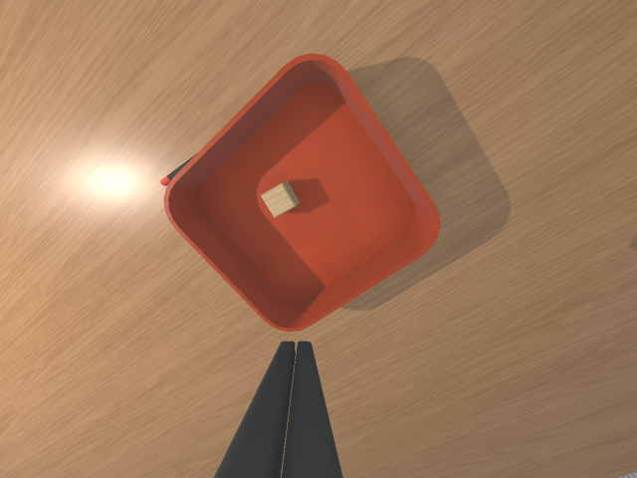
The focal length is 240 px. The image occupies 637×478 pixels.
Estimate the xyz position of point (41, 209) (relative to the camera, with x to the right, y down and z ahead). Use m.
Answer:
(-0.329, -0.035, 0.283)

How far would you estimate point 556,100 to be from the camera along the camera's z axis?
8.42 inches

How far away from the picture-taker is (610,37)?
198 millimetres

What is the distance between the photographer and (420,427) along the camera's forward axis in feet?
1.153

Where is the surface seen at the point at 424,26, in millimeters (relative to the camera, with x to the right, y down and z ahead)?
(91, -182, 204)

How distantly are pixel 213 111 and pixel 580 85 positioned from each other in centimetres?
33.6

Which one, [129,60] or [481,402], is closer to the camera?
[129,60]

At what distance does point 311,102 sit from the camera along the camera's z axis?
22.5cm

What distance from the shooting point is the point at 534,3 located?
0.638ft

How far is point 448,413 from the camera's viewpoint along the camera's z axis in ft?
1.113

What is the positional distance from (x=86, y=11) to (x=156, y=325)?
1.125ft

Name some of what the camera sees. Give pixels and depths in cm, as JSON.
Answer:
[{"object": "bin", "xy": [329, 183], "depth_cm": 24.8}, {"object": "cube", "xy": [280, 199], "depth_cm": 23.1}]

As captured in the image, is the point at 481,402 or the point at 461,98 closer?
the point at 461,98

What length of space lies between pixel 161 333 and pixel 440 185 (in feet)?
1.304

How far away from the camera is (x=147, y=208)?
0.273 meters

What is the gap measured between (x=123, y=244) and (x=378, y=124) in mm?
317

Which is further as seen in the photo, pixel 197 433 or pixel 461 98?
pixel 197 433

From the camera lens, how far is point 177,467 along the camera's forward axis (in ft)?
1.387
